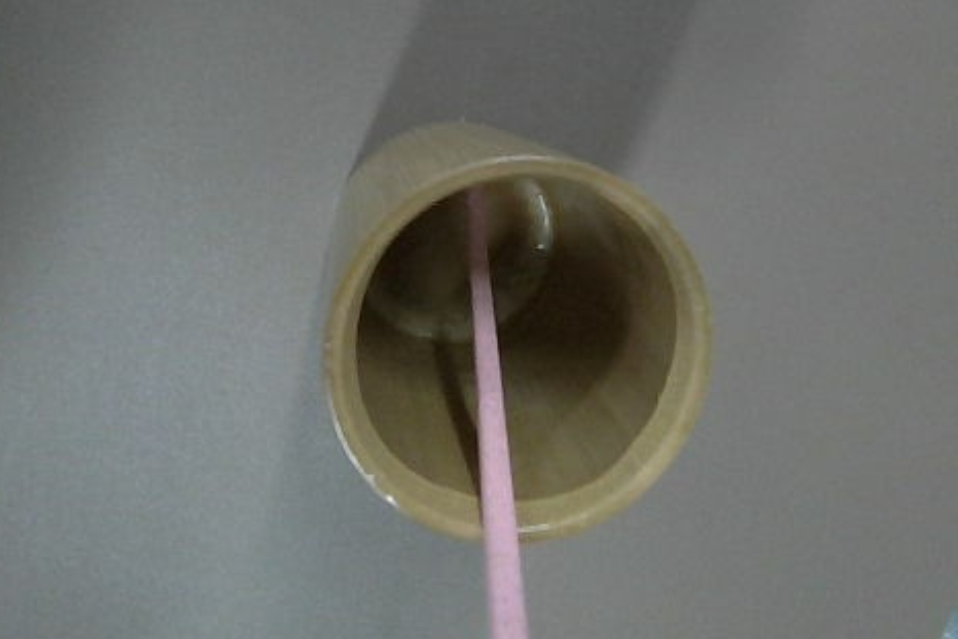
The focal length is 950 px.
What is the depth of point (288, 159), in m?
0.308
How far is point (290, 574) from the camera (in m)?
0.329
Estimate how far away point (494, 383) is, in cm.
22.0
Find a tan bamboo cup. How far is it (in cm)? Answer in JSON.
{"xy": [393, 337], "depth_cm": 29.9}
